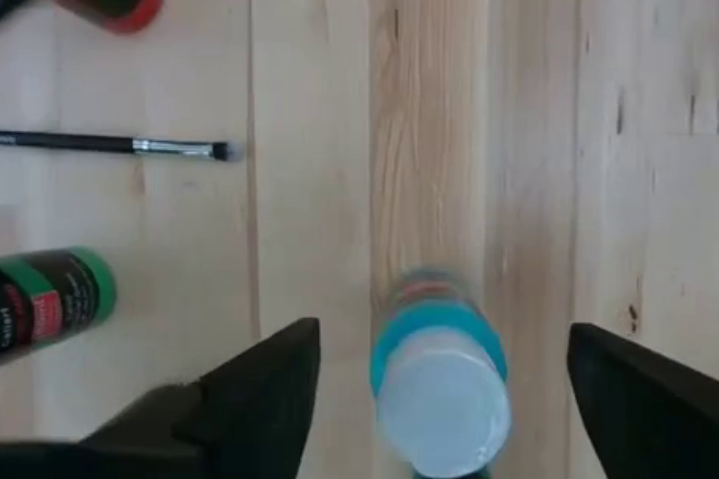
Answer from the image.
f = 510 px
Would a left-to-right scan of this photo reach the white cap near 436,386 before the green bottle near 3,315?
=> no
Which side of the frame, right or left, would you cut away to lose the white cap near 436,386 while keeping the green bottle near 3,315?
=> right
